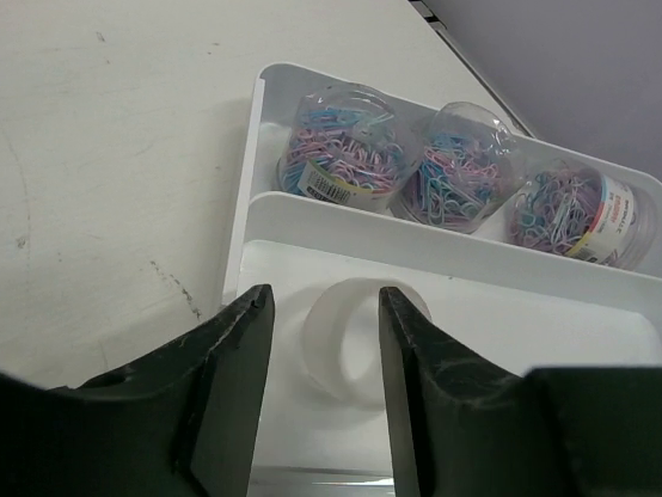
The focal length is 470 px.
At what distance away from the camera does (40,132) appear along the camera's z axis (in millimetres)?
213

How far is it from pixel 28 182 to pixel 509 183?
0.733ft

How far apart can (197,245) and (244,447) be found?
12.0cm

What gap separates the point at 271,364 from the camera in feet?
0.62

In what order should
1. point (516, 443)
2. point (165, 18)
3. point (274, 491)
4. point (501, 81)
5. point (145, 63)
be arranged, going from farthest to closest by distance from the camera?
point (501, 81) → point (165, 18) → point (145, 63) → point (274, 491) → point (516, 443)

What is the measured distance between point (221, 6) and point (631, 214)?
0.27m

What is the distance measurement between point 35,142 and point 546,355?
266 mm

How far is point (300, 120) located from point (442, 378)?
0.16 meters

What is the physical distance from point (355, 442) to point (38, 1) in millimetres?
276

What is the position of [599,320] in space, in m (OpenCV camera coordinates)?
(0.154, 0.042, 0.264)

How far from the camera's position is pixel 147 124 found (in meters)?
0.23

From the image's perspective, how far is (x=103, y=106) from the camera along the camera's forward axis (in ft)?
0.76

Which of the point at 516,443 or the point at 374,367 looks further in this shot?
the point at 374,367

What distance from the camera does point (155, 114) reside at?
0.24 m

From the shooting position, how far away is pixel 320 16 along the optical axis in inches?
13.11

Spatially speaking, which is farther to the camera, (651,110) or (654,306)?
(651,110)

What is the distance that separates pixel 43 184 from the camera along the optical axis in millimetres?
202

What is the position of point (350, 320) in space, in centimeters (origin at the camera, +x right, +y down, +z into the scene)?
(0.9, 3.2, 20.7)

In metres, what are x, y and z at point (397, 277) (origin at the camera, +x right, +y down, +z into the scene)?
(0.033, 0.014, 0.231)

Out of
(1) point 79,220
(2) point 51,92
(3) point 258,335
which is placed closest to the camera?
(3) point 258,335

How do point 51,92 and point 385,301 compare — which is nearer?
point 385,301

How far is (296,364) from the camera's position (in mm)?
194

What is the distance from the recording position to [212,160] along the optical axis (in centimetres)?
23.7
